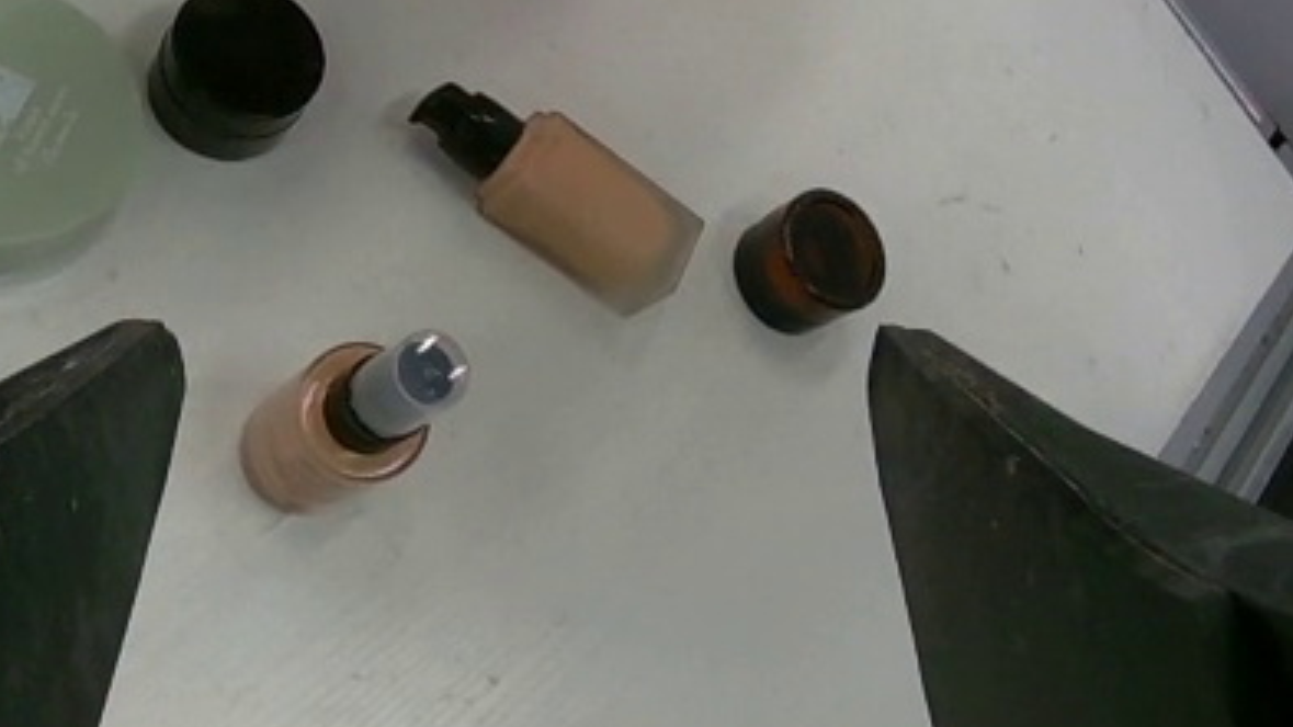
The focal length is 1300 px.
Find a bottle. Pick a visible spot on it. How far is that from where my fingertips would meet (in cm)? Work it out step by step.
Where the fingertips would meet: at (517, 355), depth ≈ 14.9 cm
Bottle: at (564, 195), depth ≈ 41.2 cm
Forward = object depth − fingertip depth = 41.2 − 14.9 = 26.3 cm
Right of the fingertips ≈ 0.5 cm
Down from the fingertips ≈ -2.1 cm
Total distance = √(forward² + right² + down²) = √(26.3² + 0.5² + (-2.1)²) = 26.4 cm
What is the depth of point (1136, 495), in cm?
9.2
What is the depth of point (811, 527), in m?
0.45
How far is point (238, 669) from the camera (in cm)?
34.2
